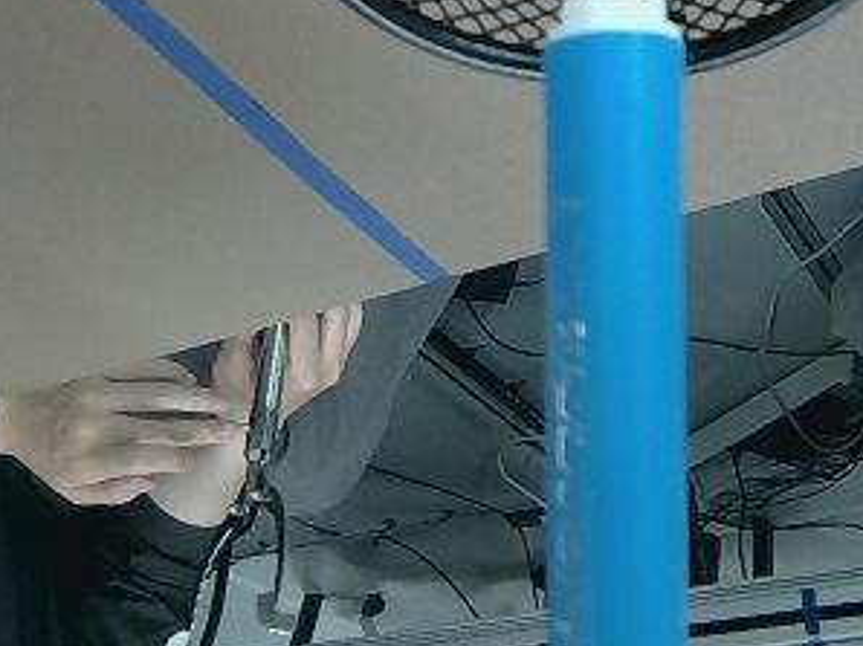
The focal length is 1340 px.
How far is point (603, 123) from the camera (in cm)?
12.9
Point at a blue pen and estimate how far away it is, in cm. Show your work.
Location: (615, 424)
Edge pixels: (545, 437), (684, 437)
Size in pixels = 684 − 545 = 139 px
Actual size ≈ 1.4 cm
Distance from the camera = focal length × actual size ÷ size in pixels = 1340 × 1.4 ÷ 139 = 13.5 cm
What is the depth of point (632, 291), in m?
0.130
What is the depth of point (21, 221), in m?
0.422
